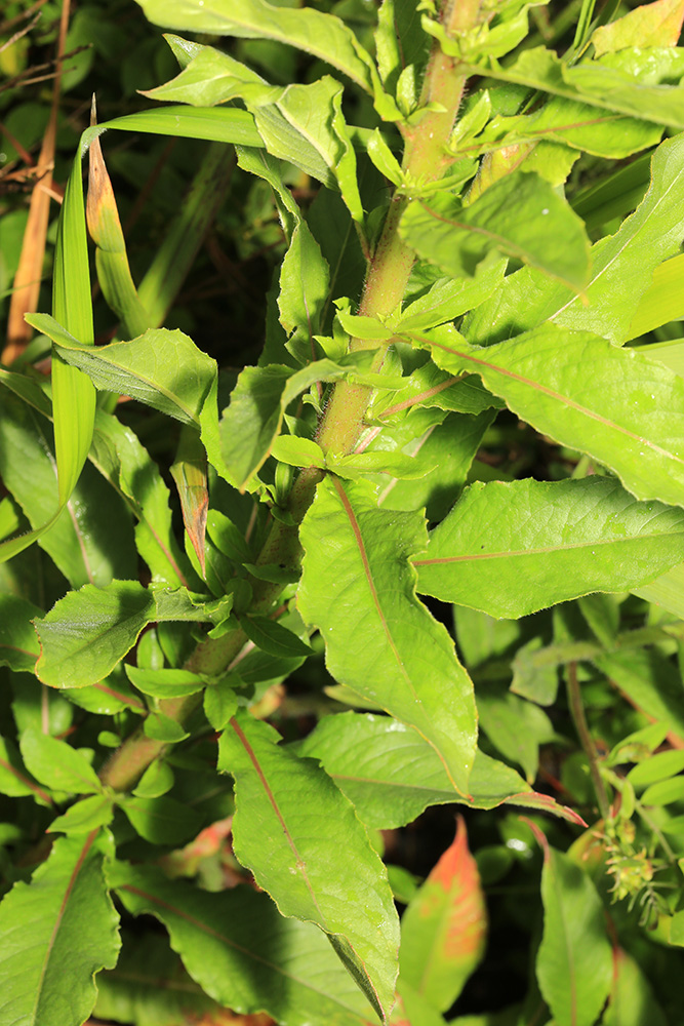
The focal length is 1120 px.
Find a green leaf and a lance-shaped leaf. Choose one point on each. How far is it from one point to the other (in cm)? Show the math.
Green leaf: at (80, 328), depth ≈ 35.4 cm
Lance-shaped leaf: at (384, 620), depth ≈ 30.7 cm
Offset in the image plane ≈ 12.9 cm
Depth offset = 35.4 - 30.7 = 4.7 cm
Distance = √(offset in the image plane² + depth offset²) = √(12.9² + 4.7²) = 13.7 cm
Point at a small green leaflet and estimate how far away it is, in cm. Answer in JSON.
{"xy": [501, 231], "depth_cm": 26.2}
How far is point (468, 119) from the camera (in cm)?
30.1
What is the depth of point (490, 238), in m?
0.26
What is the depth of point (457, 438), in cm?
39.2
